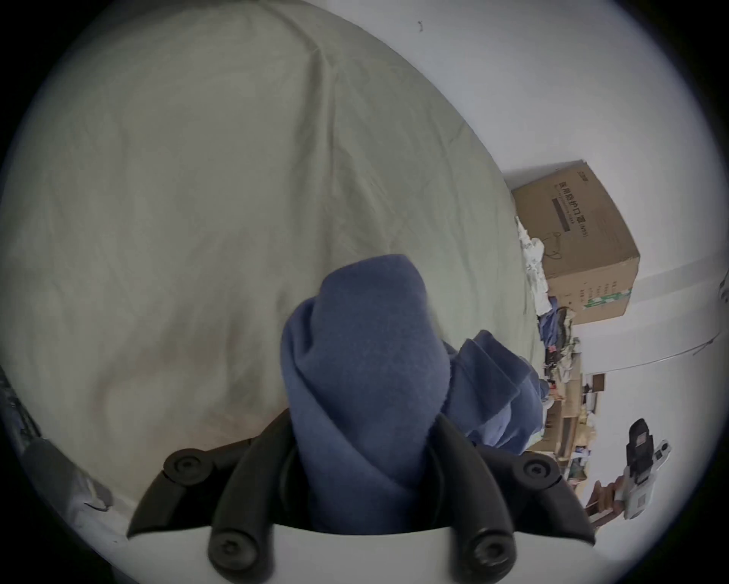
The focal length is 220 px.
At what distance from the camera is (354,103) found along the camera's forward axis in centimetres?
19.8

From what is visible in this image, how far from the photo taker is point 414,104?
0.32 meters

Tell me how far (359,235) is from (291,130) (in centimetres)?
10.8

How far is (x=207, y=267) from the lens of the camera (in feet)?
0.31

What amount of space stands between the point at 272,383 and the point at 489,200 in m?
0.57

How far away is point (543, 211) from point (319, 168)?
1062mm

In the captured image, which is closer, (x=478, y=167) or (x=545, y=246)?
(x=478, y=167)

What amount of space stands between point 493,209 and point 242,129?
0.54m

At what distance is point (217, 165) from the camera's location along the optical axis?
0.331 ft

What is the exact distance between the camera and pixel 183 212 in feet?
0.29

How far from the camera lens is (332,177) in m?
0.16

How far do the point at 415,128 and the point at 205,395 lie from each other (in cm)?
41.2

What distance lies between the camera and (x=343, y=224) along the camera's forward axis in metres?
0.15

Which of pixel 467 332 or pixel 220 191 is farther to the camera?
pixel 467 332

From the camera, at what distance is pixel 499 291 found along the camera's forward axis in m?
0.34

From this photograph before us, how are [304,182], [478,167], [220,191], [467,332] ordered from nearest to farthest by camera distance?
[220,191]
[304,182]
[467,332]
[478,167]

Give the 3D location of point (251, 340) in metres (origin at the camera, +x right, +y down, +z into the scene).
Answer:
(-0.060, 0.025, 0.103)

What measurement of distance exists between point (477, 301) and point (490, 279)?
82mm

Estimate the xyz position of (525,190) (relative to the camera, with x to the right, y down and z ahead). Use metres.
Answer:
(0.841, -0.537, 0.839)

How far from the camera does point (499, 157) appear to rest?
31.18 inches

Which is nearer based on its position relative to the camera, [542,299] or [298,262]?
[298,262]

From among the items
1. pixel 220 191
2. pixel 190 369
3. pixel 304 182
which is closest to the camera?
pixel 190 369

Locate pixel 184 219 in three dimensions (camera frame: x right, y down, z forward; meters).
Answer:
(-0.100, -0.041, 0.087)
